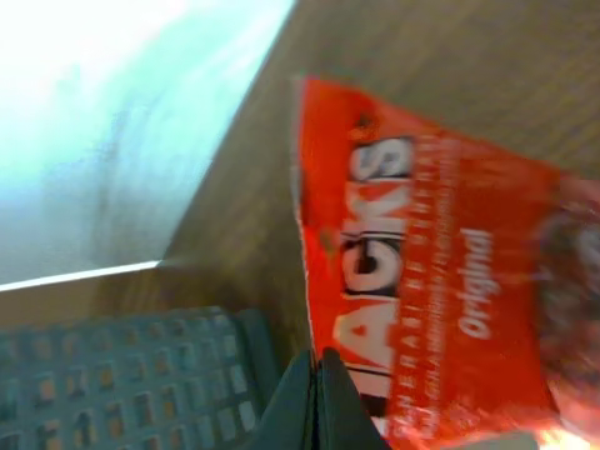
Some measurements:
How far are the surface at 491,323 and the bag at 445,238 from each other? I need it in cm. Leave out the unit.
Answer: 2.4
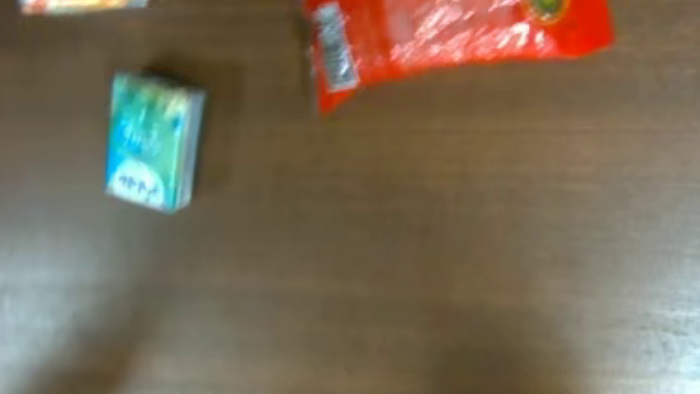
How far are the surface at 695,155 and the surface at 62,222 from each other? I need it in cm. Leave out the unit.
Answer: 41.5
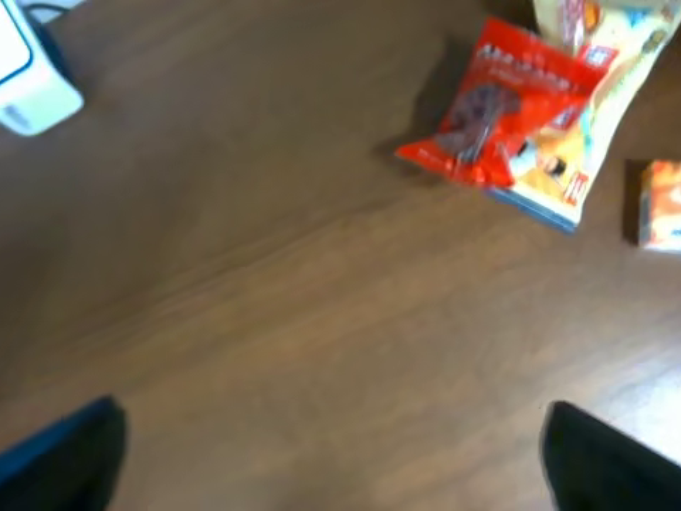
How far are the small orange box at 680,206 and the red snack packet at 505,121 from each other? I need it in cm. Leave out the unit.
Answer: 16.4
